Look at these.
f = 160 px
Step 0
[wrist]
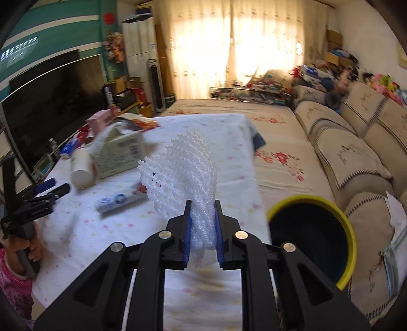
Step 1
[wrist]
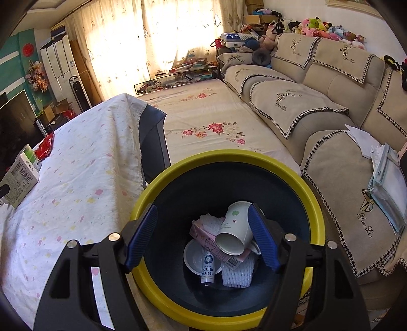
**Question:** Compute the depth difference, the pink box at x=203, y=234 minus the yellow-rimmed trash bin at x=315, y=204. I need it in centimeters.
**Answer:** 12.2 centimetres

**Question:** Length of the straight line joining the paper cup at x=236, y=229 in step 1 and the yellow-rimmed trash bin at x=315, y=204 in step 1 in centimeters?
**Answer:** 12.3 centimetres

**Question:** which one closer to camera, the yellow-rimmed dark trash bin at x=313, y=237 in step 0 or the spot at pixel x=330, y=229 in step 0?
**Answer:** the spot at pixel x=330, y=229 in step 0

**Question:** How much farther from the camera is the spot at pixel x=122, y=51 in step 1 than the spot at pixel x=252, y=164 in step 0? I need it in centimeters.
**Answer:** 147.7 centimetres

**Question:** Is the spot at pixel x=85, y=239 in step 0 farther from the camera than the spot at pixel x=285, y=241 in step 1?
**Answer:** yep

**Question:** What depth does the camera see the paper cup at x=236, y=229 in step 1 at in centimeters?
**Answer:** 22.3 centimetres

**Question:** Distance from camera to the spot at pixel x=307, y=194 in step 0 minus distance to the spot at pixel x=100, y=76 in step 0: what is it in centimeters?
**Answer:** -65.5 centimetres

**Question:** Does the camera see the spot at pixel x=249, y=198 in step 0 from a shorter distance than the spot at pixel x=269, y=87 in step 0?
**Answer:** yep

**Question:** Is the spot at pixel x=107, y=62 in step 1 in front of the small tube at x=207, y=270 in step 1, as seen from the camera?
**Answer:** nope

